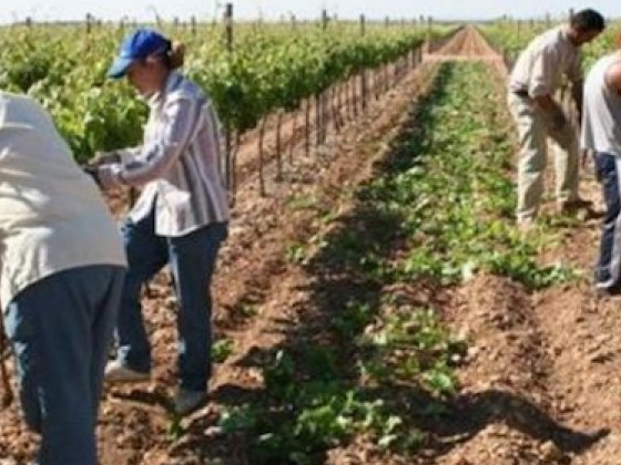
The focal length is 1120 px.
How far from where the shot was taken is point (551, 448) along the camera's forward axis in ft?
17.3

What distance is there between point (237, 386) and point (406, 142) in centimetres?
1013

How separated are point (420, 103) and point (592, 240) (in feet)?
44.9

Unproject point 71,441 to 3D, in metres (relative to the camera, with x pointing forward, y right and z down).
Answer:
(3.94, -0.85, 0.74)

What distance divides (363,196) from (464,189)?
1069 millimetres

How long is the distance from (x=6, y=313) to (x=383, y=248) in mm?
5683

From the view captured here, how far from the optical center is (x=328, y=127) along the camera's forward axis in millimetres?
19515

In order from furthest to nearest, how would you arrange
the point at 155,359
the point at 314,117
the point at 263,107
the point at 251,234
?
1. the point at 314,117
2. the point at 263,107
3. the point at 251,234
4. the point at 155,359

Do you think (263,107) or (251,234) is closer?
(251,234)

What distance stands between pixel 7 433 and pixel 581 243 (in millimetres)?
5454

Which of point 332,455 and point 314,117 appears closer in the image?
point 332,455

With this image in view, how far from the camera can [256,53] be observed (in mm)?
15230

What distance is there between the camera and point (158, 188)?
5.57m

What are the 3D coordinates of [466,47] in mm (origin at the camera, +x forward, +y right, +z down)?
(62056, 8651, -10308)

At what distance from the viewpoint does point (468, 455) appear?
5.22 metres

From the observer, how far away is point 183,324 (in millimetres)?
5617

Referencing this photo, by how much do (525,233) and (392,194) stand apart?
89.6 inches

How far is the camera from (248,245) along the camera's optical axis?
932 centimetres

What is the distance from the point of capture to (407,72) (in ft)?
123

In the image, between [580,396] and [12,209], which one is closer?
[12,209]

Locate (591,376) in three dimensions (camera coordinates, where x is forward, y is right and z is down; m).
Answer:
(6.22, 1.58, 0.81)

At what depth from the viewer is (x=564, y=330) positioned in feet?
23.2

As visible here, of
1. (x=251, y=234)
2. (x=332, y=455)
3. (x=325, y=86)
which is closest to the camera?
(x=332, y=455)
